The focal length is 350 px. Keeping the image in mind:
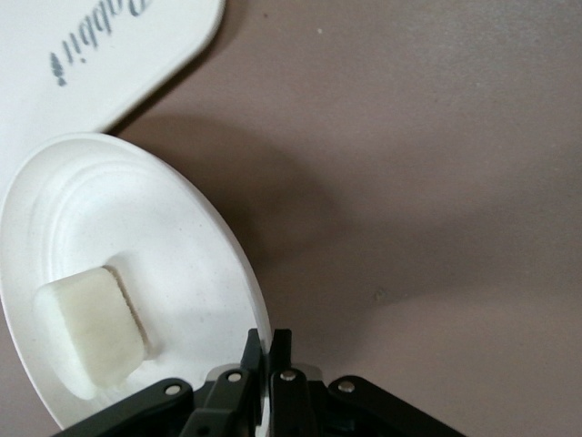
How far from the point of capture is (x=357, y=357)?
201mm

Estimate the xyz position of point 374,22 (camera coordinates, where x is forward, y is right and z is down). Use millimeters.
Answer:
(150, 35, -85)

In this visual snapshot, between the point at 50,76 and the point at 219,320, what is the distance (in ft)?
0.54

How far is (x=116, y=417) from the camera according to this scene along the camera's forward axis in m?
0.10

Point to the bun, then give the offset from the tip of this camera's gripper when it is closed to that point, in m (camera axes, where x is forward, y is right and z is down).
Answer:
(91, 333), offset (0.008, -0.088, -0.004)

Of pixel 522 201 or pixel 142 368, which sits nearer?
pixel 522 201

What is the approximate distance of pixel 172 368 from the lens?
0.20 m

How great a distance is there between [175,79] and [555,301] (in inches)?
8.45

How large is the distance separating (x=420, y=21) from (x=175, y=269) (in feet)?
0.52

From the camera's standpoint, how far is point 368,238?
0.18m

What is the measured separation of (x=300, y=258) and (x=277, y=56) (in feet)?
0.33

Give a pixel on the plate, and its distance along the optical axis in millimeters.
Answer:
[135, 227], 175 millimeters

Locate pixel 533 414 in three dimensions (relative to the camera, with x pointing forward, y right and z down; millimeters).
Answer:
(184, 127, 103)

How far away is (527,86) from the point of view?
14.3 cm

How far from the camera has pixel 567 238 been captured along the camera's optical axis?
6.13 inches

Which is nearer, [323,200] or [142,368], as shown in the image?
[323,200]

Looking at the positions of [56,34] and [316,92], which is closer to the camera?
[316,92]

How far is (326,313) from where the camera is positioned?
198mm

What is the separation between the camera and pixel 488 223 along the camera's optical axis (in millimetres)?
162
